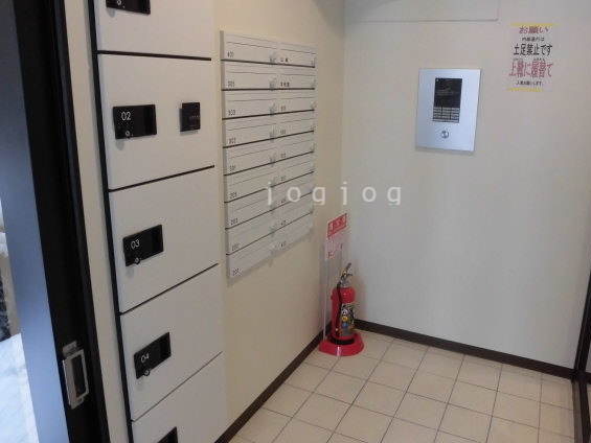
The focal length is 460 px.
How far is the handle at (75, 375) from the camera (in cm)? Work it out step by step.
Opposite edges: (70, 343), (79, 406)
Physical span ≈ 17.1 cm
Apparent span = √((79 - 70)² + (406 - 343)²) = 64 px
Distance = focal length · physical span / apparent span = 460 · 17.1 / 64 = 122.9 cm
